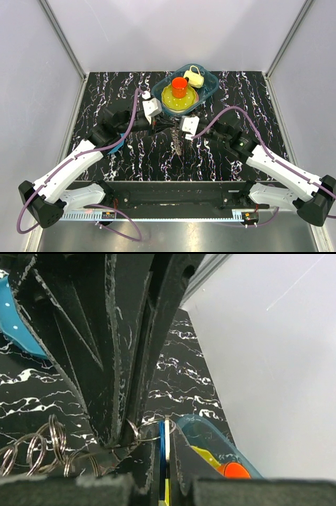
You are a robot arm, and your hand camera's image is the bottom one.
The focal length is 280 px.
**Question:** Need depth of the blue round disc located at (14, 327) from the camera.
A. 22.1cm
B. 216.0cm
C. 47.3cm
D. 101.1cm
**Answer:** C.

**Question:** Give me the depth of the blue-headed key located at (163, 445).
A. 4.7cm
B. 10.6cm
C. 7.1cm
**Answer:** B.

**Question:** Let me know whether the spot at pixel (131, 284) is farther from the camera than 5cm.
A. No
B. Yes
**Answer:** B.

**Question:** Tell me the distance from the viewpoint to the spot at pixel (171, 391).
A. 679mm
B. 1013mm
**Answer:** A.

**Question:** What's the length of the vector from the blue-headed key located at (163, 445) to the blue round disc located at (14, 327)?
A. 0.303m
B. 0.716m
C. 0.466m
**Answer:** C.

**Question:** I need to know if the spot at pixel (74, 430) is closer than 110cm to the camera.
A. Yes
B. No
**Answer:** A.

